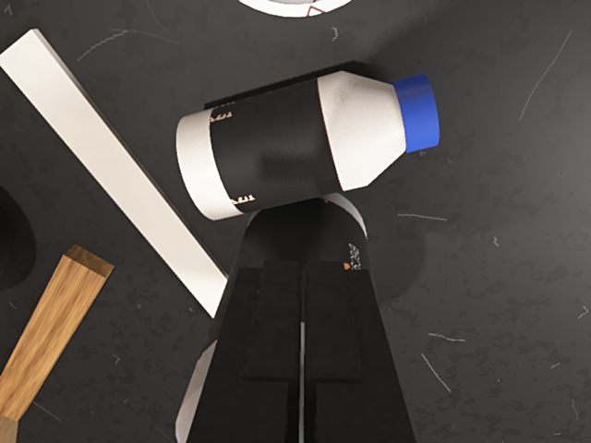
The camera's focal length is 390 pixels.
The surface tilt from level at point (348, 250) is 90°.
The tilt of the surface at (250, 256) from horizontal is 90°.
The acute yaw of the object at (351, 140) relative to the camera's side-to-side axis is 16°.
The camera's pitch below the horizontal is 61°.
